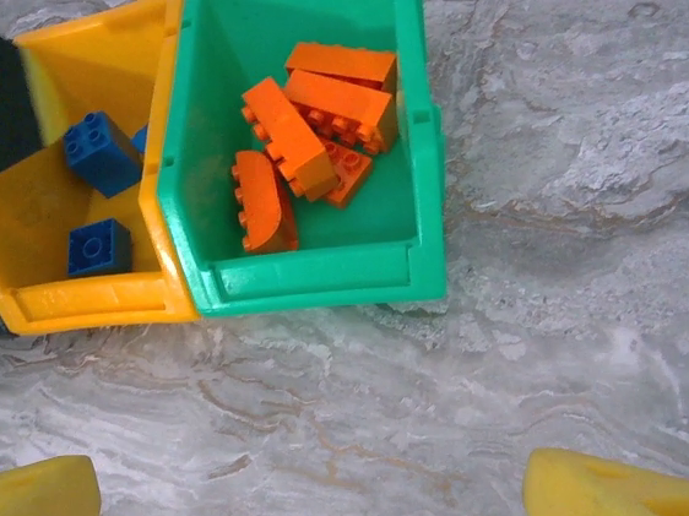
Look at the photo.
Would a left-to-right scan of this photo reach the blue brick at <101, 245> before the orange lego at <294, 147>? Yes
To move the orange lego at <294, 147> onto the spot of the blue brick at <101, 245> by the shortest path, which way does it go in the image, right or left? Left
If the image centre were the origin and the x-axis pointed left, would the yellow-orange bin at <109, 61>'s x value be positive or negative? Positive
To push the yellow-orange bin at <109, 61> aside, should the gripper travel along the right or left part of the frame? Left
